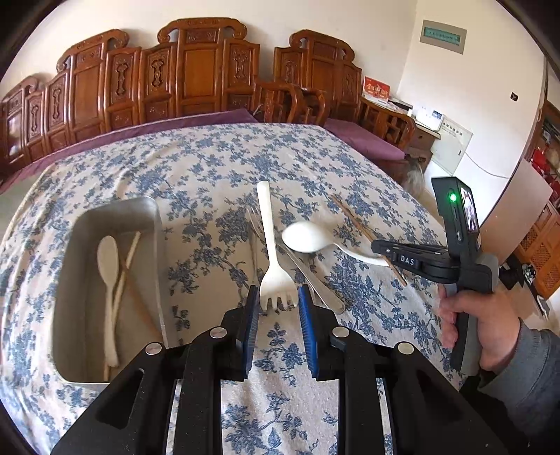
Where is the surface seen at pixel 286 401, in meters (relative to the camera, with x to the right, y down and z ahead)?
(0.006, 0.143, 0.150)

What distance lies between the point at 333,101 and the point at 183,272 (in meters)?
1.533

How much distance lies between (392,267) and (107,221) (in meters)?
0.397

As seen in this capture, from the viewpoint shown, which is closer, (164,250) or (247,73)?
(164,250)

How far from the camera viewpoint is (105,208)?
20.6 cm

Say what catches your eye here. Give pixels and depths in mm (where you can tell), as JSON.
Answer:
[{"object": "grey metal tray", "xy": [116, 217], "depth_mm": 219}, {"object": "white plastic fork", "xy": [271, 245]}, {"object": "white ladle-style spoon", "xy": [305, 237], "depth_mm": 260}]

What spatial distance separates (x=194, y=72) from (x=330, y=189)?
3.660 ft

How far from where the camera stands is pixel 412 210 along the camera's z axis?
0.408 metres

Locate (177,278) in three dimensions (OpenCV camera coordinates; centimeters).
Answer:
(-11.4, 4.5, 21.9)

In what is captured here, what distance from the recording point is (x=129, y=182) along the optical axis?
0.329 metres

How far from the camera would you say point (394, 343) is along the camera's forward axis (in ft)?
0.654

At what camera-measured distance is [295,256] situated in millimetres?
269

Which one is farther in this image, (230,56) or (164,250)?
(230,56)

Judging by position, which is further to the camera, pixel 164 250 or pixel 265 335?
pixel 164 250

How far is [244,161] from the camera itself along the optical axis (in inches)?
16.68

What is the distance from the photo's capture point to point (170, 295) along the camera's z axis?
0.203 meters

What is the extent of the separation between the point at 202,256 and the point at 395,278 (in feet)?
0.845

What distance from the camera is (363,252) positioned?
0.962 ft
